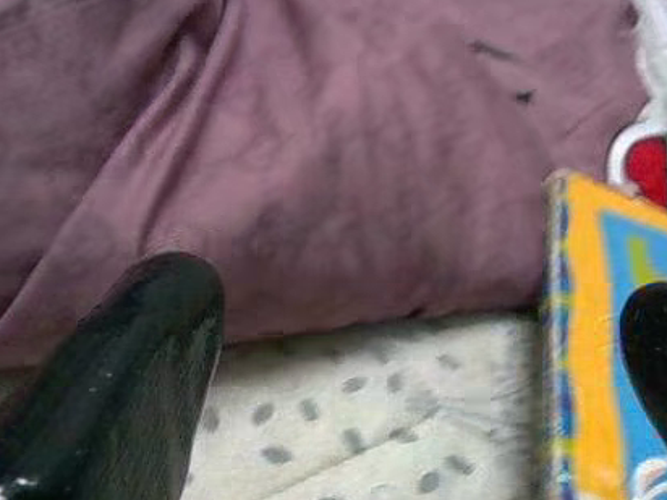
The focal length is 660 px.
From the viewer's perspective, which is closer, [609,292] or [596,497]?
[596,497]

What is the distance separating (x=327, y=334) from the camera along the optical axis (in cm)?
21.5

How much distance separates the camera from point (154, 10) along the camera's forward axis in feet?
0.562

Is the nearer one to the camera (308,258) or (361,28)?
(308,258)

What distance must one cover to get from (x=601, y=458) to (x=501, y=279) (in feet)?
0.237

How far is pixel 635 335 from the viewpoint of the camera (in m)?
0.095

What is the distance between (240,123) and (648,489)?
148 millimetres

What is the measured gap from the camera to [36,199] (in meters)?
0.151

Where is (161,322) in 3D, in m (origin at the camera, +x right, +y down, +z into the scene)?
(-0.020, 0.008, 0.078)

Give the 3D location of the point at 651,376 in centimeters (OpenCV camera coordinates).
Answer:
(4.6, 1.8, 9.1)

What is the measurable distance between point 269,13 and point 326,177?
8.0 centimetres

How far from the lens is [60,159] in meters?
0.154

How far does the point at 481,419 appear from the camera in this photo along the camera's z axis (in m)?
0.201

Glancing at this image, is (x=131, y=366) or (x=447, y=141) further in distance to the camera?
(x=447, y=141)

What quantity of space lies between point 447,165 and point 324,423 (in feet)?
0.294

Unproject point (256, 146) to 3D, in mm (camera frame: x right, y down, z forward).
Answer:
(-20, -28, 179)

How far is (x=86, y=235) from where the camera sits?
154mm

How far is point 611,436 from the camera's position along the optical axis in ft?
0.582

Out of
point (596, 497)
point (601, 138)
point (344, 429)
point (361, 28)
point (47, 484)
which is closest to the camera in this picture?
point (47, 484)

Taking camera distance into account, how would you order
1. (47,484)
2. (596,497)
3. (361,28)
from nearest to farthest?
1. (47,484)
2. (596,497)
3. (361,28)

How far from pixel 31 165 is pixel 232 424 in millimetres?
86

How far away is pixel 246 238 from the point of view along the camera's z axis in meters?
0.169

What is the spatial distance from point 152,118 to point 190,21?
0.036 meters
